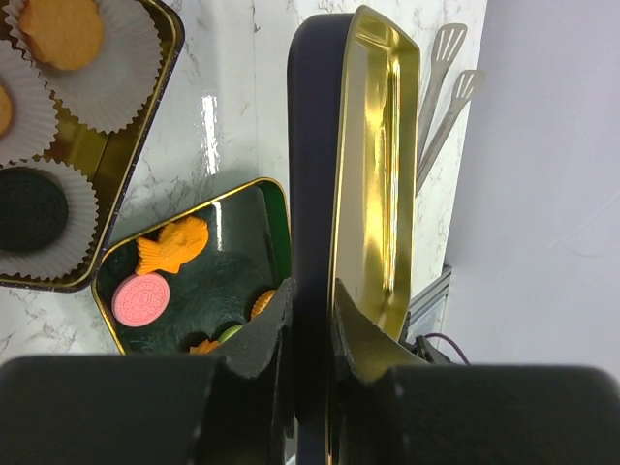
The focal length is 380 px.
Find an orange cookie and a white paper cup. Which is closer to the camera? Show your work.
Orange cookie: pixel (63, 29), depth ~ 19.9 cm
White paper cup: pixel (107, 92), depth ~ 22.6 cm
Comparison: 19.9 < 22.6
Closer: orange cookie
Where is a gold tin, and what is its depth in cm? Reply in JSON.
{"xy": [107, 157], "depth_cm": 23.3}
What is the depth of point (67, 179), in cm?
21.9
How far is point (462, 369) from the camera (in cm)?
3.3
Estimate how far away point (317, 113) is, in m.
0.10
